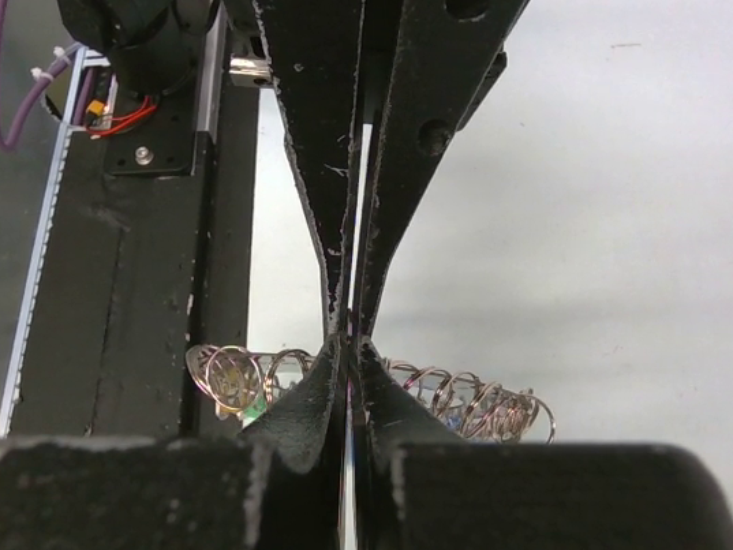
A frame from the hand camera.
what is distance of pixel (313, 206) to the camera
approx. 14.2 centimeters
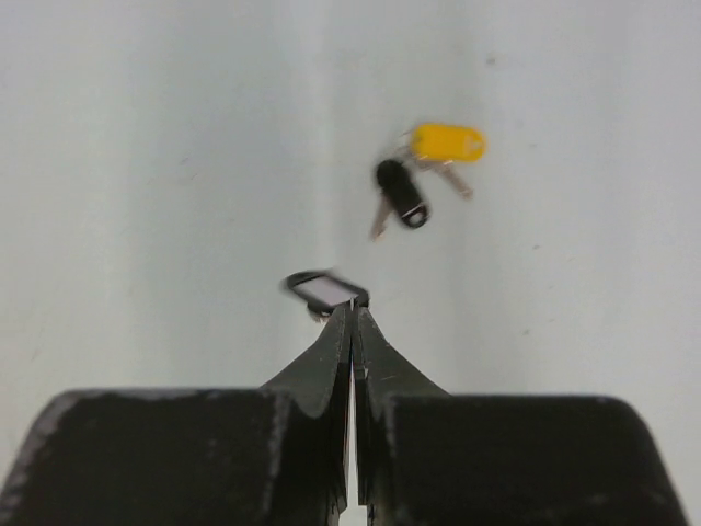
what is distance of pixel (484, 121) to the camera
approx. 29.7 centimeters
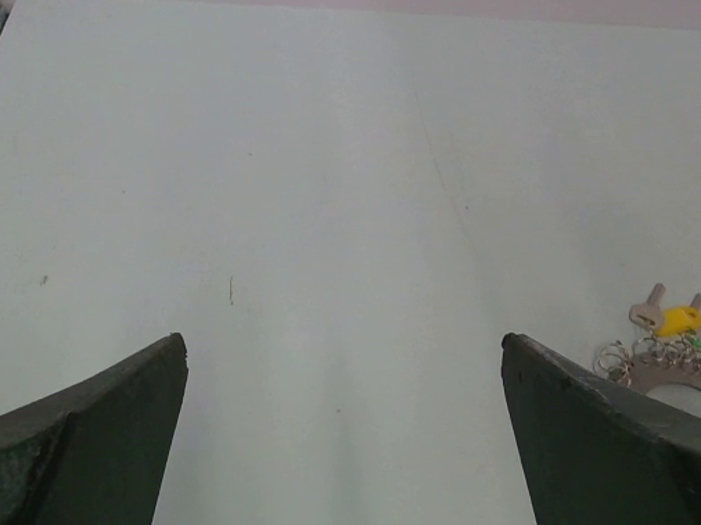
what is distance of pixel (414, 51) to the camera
approx. 62.4 centimeters
